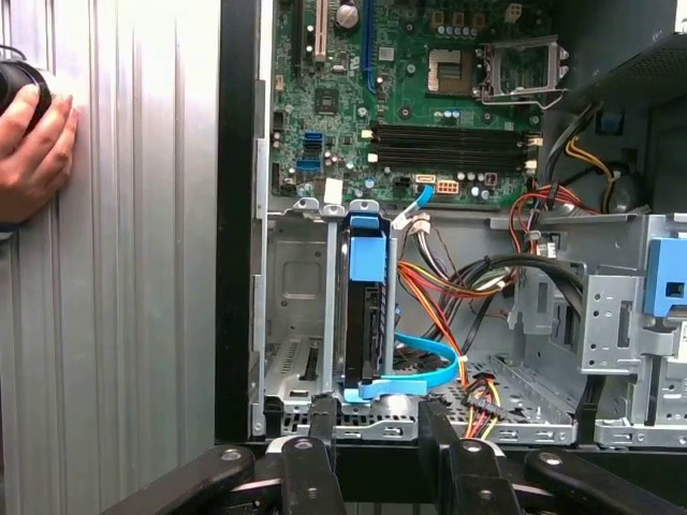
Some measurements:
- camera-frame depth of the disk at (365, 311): 26.3 cm
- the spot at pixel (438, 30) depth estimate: 37.9 cm
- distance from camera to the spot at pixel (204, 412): 42.5 cm
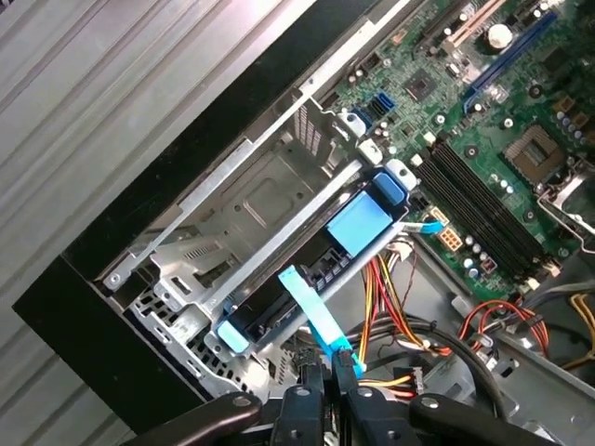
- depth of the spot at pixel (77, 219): 34.4 cm
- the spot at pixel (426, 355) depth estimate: 33.4 cm
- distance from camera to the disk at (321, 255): 18.6 cm
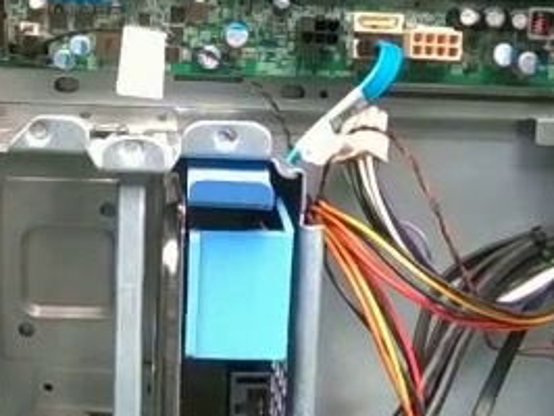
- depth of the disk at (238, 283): 16.8 cm
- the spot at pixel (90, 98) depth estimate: 30.5 cm
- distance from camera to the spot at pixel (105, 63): 29.4 cm
